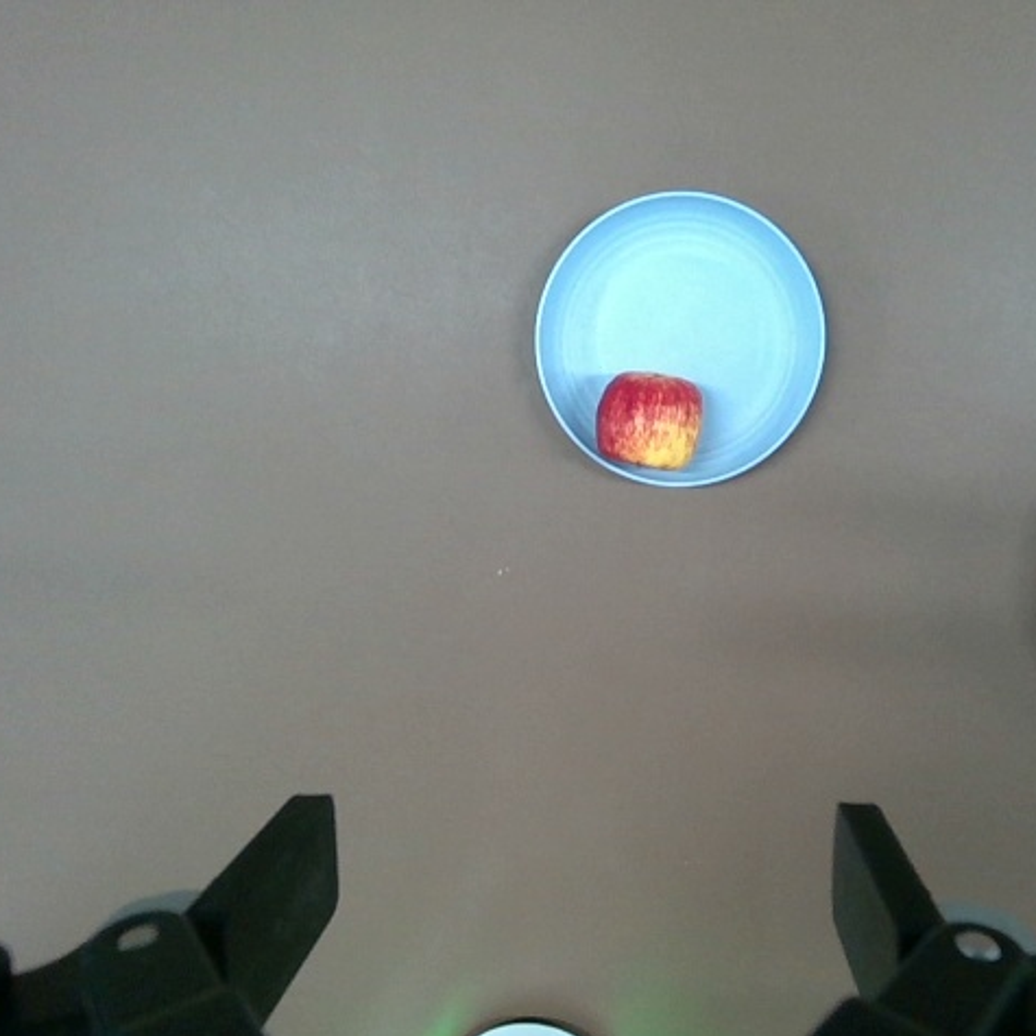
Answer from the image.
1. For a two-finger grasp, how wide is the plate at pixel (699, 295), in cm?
20 centimeters.
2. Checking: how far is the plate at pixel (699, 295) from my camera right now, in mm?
591 millimeters.
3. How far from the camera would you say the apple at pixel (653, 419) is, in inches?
22 inches.
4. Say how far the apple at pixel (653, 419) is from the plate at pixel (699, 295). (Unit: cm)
11 centimeters.
